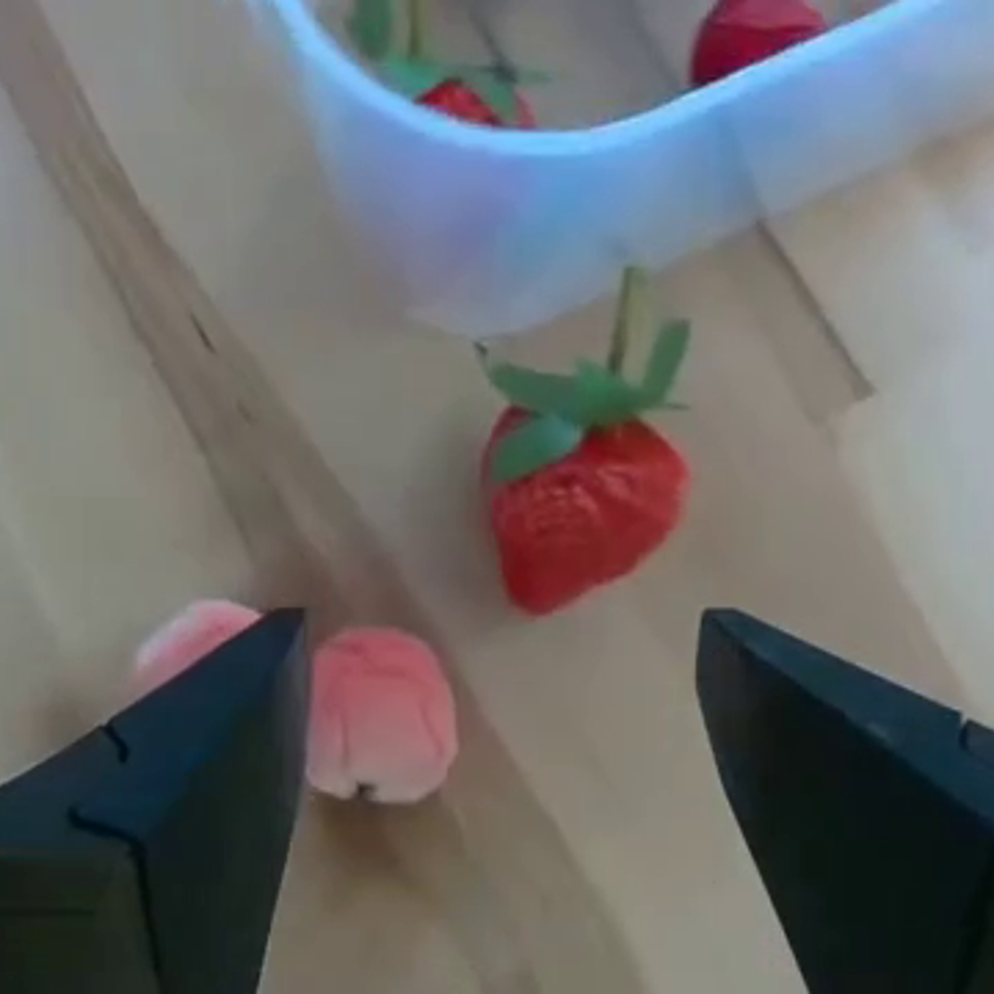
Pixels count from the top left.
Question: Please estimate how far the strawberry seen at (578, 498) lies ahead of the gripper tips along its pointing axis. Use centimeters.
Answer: About 2.6 centimeters

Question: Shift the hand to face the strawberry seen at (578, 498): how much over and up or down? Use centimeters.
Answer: Right 0.8 centimeters, then up 1.0 centimeters

